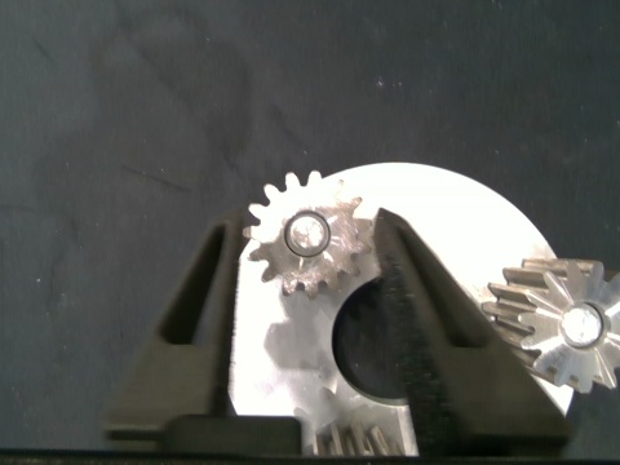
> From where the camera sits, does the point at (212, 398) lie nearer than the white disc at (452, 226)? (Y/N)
Y
